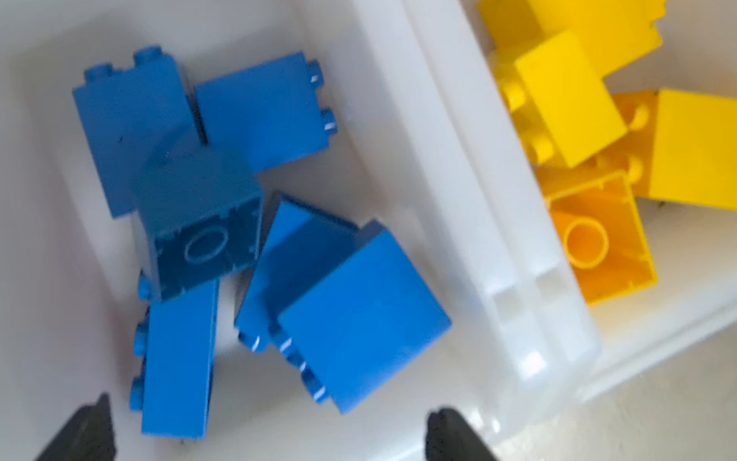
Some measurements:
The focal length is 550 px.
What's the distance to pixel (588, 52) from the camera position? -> 0.175 meters.
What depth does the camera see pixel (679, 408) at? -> 0.241 meters.
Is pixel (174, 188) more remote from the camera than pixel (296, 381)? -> No.
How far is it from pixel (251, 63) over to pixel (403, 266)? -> 0.085 meters.
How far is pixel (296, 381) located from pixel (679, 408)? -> 0.142 meters.
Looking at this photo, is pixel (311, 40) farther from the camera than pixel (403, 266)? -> Yes.
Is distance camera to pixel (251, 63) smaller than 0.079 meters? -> No.
